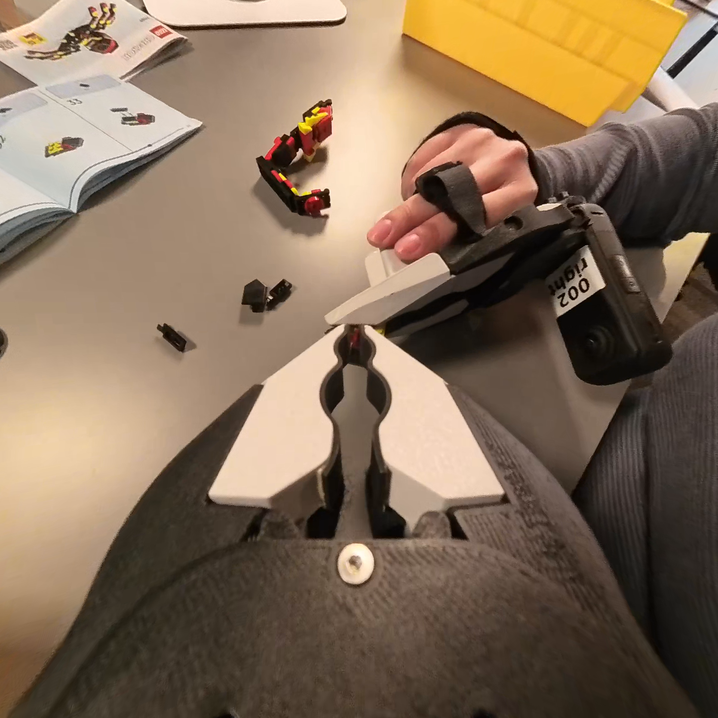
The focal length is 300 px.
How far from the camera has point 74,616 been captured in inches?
5.60

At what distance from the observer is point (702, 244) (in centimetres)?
32.1

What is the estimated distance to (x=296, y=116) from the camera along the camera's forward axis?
296 mm

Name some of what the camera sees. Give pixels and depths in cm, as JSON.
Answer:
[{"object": "tabletop", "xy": [116, 388], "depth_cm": 18.2}]

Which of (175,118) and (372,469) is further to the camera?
(175,118)

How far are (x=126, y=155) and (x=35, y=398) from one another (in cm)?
19.1

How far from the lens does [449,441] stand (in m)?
0.077

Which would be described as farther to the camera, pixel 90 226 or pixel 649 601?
pixel 90 226

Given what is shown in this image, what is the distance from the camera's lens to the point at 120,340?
0.631 feet

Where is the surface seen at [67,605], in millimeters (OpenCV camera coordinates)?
(-139, 117, 143)

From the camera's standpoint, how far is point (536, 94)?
1.204 ft

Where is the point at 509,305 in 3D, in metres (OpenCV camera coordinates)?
(0.126, -0.045, 0.251)

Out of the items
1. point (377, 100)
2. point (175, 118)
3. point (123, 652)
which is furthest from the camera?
point (377, 100)

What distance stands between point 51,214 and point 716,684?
1.507 feet

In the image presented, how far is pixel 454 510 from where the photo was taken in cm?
6.2

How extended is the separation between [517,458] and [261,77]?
41.6cm

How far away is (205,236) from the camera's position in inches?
9.07

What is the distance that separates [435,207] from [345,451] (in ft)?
0.491
